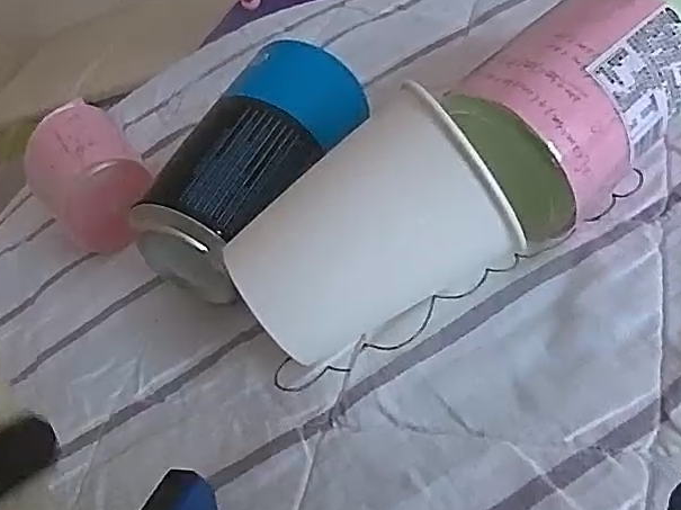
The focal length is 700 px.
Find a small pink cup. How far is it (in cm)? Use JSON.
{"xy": [86, 168], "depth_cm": 31.9}
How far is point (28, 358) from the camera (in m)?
0.315
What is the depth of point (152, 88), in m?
0.481
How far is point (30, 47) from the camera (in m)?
1.716
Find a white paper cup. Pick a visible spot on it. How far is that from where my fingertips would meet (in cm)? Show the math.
Where the fingertips would meet: at (445, 493), depth ≈ 12.9 cm
White paper cup: at (392, 224), depth ≈ 22.1 cm
Ahead = object depth - fingertip depth = 22.1 - 12.9 = 9.2 cm
Right of the fingertips ≈ -1.6 cm
Down from the fingertips ≈ -6.1 cm
Straight-line distance = √(ahead² + right² + down²) = √(9.2² + (-1.6)² + (-6.1)²) = 11.2 cm
